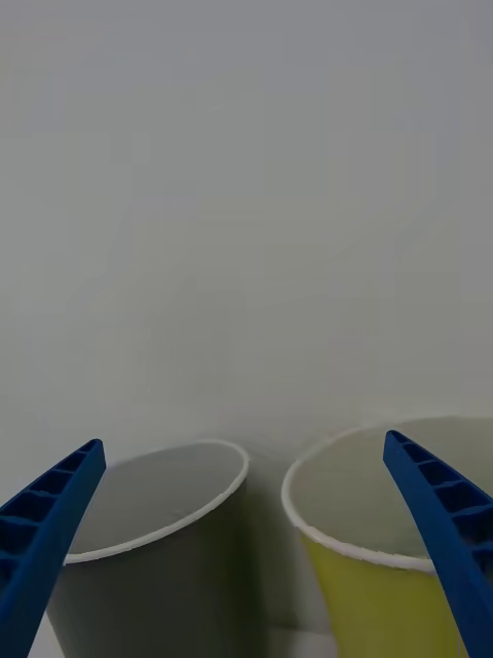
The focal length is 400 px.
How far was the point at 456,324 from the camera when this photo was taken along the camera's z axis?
33.7 centimetres

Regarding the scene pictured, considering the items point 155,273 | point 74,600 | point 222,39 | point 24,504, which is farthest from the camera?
point 155,273

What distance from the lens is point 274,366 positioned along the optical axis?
40.7 centimetres

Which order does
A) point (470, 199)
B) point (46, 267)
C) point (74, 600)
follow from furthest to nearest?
1. point (46, 267)
2. point (470, 199)
3. point (74, 600)

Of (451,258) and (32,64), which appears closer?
(451,258)

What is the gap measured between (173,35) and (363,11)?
0.593 ft

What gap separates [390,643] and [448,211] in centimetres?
29.8

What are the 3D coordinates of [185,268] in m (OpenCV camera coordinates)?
(-0.064, -0.065, 0.431)

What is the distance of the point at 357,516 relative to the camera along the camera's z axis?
337mm

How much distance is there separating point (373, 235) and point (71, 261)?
1.161 ft

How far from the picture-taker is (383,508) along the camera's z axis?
34.4 centimetres

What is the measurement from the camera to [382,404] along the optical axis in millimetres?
372

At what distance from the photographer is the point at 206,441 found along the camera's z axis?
431mm

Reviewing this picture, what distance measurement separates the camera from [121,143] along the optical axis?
43.6 centimetres

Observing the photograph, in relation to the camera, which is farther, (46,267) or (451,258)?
(46,267)

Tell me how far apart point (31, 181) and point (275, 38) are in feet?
1.103

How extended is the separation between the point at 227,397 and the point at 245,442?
0.174 feet

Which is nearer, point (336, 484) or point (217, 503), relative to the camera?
point (217, 503)

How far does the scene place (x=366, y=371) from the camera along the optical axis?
1.225 ft

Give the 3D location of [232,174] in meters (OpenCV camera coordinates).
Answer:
(-0.012, -0.151, 0.391)

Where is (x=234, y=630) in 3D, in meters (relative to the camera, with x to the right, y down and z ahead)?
(-0.008, 0.231, 0.306)

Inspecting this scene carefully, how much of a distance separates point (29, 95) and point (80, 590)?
0.521m

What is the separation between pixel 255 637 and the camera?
32.6cm
